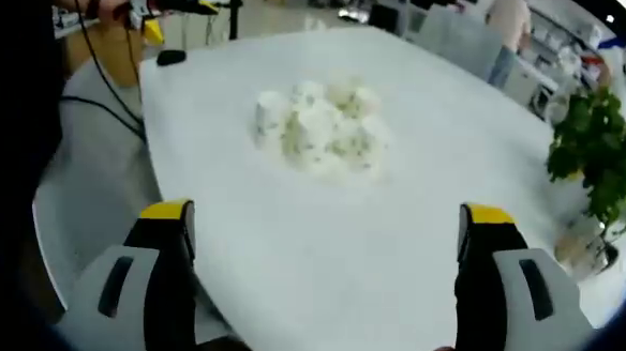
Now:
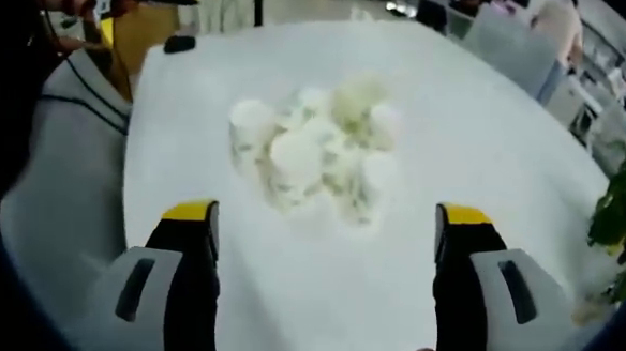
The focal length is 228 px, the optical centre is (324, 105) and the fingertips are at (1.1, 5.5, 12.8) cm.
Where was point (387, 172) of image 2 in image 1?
[378, 127]
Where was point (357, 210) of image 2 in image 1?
[362, 157]
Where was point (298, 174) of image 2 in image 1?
[319, 136]
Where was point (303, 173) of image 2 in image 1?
[323, 135]
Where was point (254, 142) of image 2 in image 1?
[279, 121]
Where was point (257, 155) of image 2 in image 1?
[282, 131]
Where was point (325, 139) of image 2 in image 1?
[329, 113]
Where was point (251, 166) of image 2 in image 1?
[276, 141]
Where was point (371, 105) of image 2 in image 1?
[356, 89]
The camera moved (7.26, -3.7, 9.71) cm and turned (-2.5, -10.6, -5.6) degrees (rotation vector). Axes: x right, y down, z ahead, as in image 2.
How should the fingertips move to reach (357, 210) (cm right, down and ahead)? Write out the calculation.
Match in image 1: (362, 157)
Lens distortion: too large to triangulate
Depth ≈ 21.7 cm
Right of the camera ≈ 3.4 cm
Down from the camera ≈ 10.9 cm
Offset = (right, down, depth) − fingertips = (3.4, 10.9, 21.7) − (1.1, 5.5, 12.8) = (2.3, 5.4, 8.9) cm
Is that point where the fingertips would close? no
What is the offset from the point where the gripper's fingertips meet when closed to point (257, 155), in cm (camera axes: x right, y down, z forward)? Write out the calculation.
Match in image 1: (282, 131)
Lens distortion: small
Corrected for the turn = (282, 131) rotated by (2.5, 10.6, 5.6) degrees = (323, 119)
Parallax in x = 323 − 257 = 66 px
Pixels from centre = 323 − 324 = -1 px
Depth = (focal length × move right − pixels from centre × move ahead) ÷ parallax = (228 × 7.26 − (-1) × 9.71) ÷ 66 = (1655.28 − (-9.71)) ÷ 66 = 1664.99 ÷ 66 = 25.2 cm
Right of the camera ≈ -7.8 cm
Down from the camera ≈ 5.9 cm
Offset = (right, down, depth) − fingertips = (-7.8, 5.9, 25.2) − (1.1, 5.5, 12.8) = (-8.9, 0.4, 12.4) cm
Is that point where the fingertips would close? no
